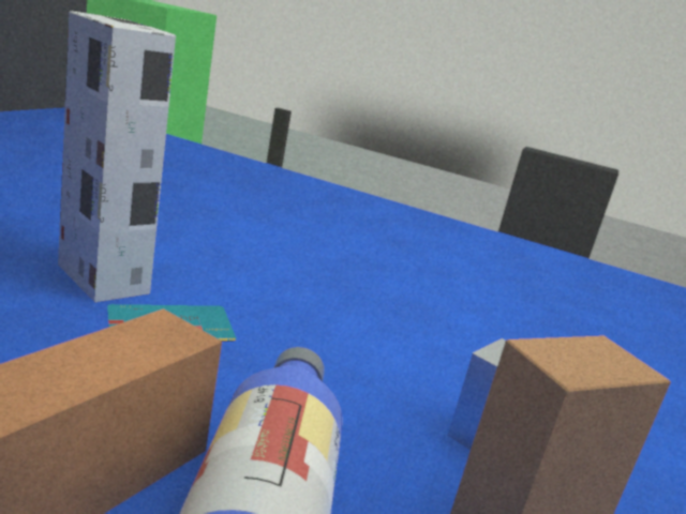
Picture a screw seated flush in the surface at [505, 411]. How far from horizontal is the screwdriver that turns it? 0 degrees.
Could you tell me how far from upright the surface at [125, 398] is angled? 0 degrees.
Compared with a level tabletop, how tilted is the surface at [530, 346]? 0 degrees.
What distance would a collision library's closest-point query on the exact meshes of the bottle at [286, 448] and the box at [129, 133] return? 16.3 centimetres.
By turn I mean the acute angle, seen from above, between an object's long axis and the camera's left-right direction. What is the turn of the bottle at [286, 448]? 85 degrees.
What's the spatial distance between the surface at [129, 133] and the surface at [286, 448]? 26.8 centimetres.
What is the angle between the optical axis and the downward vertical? 70 degrees.
